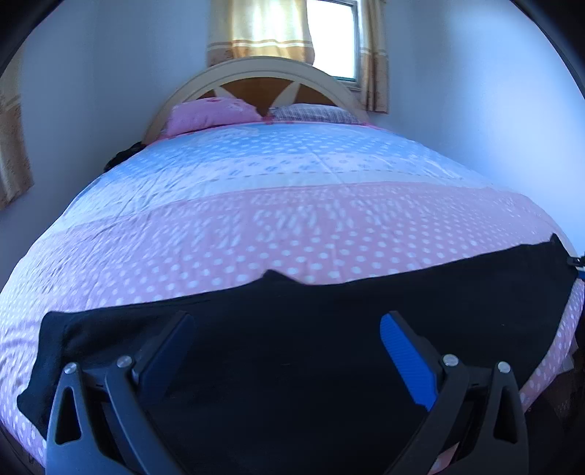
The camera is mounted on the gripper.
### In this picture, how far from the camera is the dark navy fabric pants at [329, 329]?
15.2cm.

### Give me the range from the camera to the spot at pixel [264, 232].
27.0cm.

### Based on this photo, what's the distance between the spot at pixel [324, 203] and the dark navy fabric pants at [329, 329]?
22.0cm.

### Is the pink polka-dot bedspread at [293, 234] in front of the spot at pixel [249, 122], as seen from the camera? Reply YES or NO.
YES.

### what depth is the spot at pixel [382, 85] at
142.4cm.

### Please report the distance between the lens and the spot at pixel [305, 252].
24.0cm.

